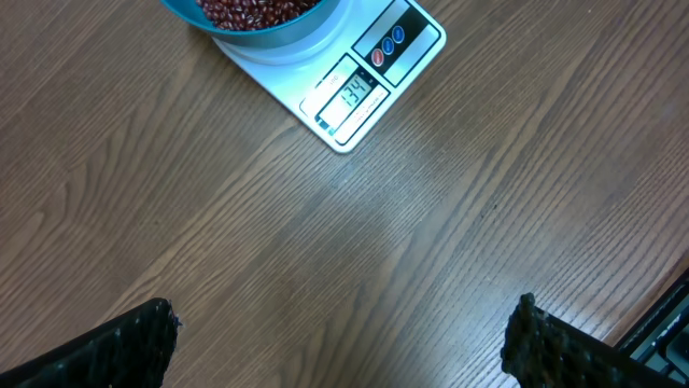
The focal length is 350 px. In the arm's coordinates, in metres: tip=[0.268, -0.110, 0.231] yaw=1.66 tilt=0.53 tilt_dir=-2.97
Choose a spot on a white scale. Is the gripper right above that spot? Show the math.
White scale: at (338, 75)
Spot straight below the gripper: (357, 248)
Offset right in the picture ≈ -0.017 m
Offset up in the picture ≈ 0.158 m
Picture right, in the arm's axes = (cos(yaw), sin(yaw)) = (cos(1.66), sin(1.66)) = (-0.089, 0.996)
Picture up, in the arm's axes = (-sin(yaw), cos(yaw)) = (-0.996, -0.089)
Move = offset right * picture right + offset up * picture up = -0.017 * (-0.089, 0.996) + 0.158 * (-0.996, -0.089) = (-0.156, -0.031) m
Goal = tip + move = (0.268, -0.110) + (-0.156, -0.031) = (0.112, -0.141) m
Distance to move = sqrt((-0.156)^2 + (-0.031)^2) = 0.159 m
Lined up (within 0.02 m)? 0.159 >= 0.02, so no
